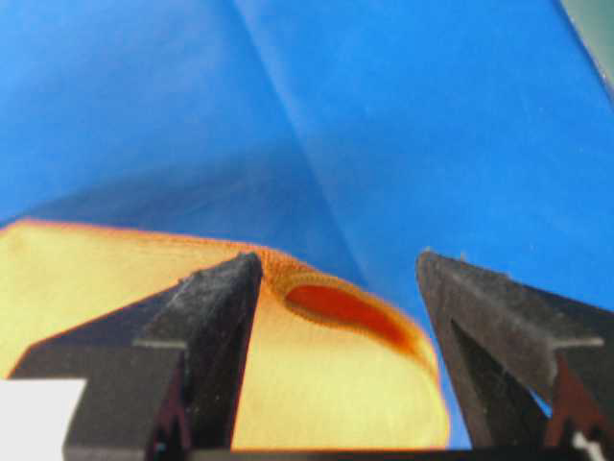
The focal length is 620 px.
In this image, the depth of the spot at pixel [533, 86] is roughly 33 centimetres.
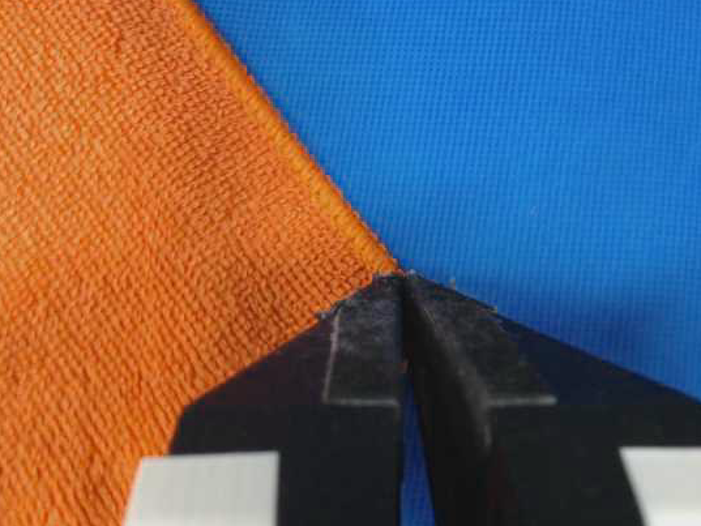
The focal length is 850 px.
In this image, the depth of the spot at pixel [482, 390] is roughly 9 centimetres.
